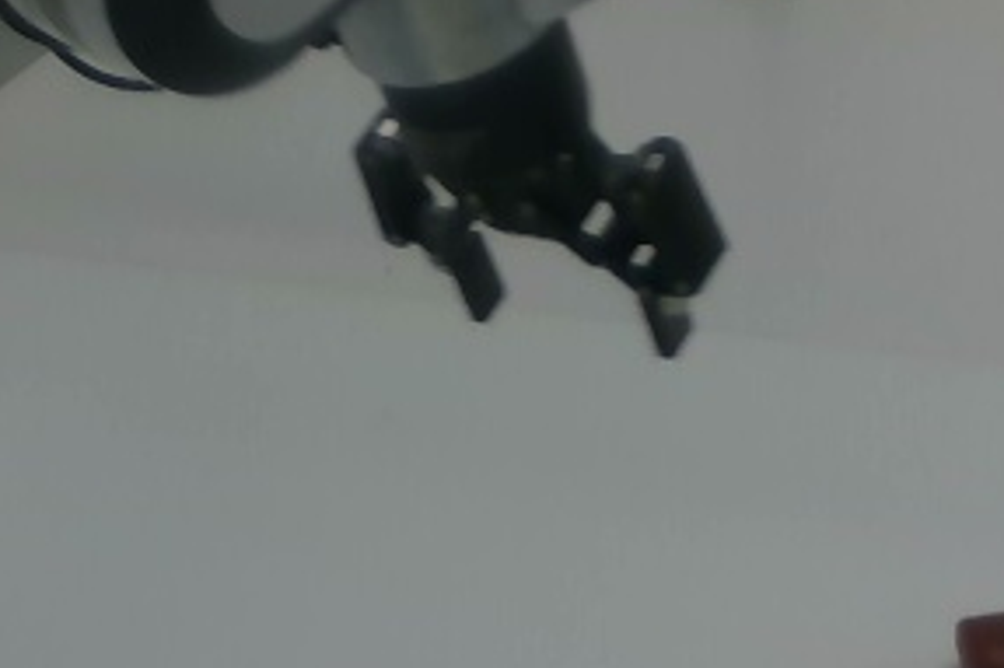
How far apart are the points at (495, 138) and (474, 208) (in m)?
0.06
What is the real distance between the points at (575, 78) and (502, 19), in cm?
6.0
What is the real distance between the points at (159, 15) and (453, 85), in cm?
15.6
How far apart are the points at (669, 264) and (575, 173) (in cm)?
5.1
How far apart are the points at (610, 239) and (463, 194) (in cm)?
6.0
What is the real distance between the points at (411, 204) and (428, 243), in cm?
2.2
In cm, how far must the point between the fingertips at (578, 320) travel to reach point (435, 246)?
6.9
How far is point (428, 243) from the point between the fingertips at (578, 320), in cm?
7.2
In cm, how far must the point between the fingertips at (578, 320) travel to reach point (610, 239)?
7.7
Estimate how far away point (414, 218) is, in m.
0.89
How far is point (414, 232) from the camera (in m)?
0.89
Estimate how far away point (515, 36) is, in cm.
74.3
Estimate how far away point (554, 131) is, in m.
0.78
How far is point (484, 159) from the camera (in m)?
0.78
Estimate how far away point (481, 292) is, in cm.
91.0
